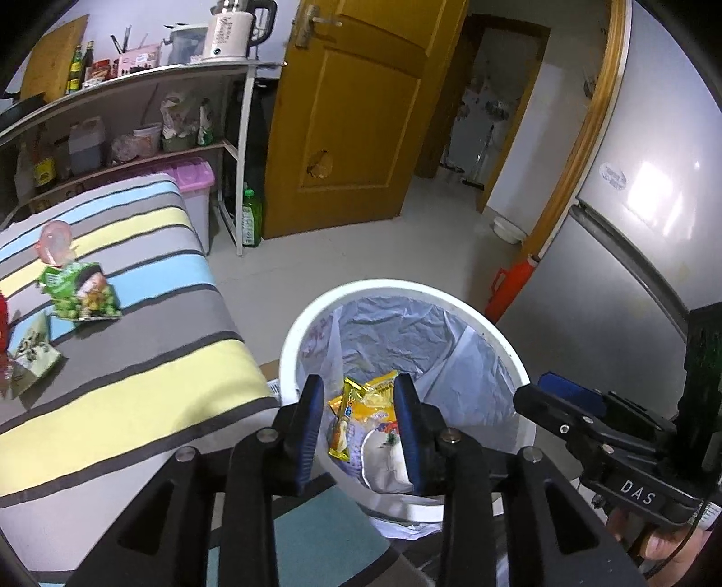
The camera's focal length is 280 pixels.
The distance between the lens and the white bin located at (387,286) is 29.8 cm.
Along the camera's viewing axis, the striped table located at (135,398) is 11.0 cm out.
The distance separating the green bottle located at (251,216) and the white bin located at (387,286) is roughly 85.0 cm.
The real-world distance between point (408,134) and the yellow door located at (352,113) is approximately 36.9 cm.
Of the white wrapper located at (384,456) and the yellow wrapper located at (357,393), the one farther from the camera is the yellow wrapper.
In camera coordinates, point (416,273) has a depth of 121.2 cm.
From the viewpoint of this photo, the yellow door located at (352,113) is 90.6 cm away.
